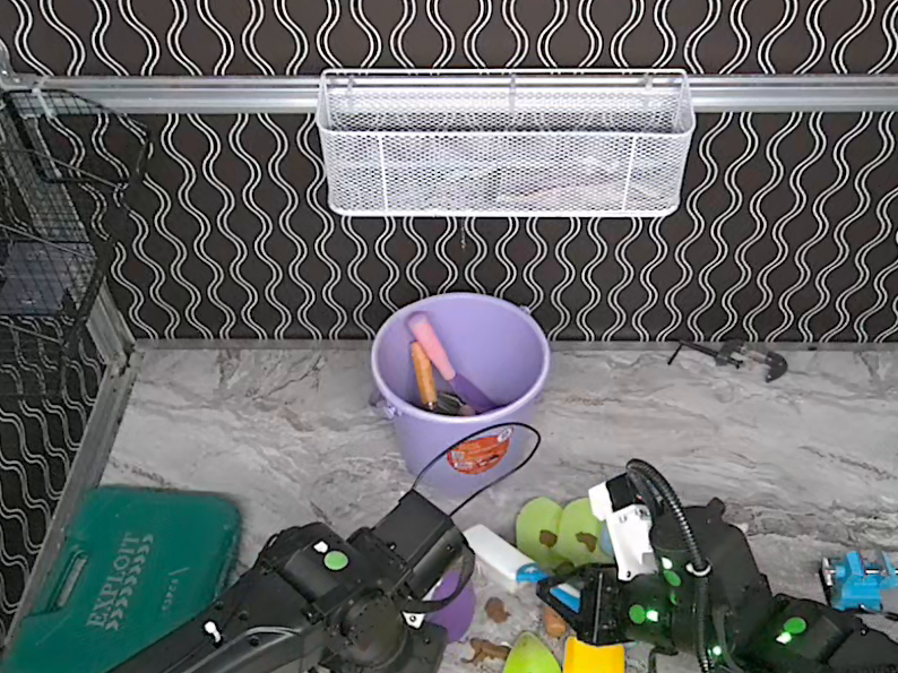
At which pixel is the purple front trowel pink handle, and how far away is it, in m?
(472, 395), 1.128 m
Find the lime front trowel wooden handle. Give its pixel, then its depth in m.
(425, 373), 1.041 m
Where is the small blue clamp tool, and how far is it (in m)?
(863, 585), 0.944 m
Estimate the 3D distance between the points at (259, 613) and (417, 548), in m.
0.136
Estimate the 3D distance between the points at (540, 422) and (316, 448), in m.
0.303
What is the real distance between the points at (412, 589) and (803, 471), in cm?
67.2
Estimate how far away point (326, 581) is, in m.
0.546
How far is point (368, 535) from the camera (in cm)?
62.7
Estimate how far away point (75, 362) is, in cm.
117.1
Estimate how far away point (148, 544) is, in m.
0.959
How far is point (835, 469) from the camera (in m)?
1.097
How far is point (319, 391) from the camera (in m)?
1.178
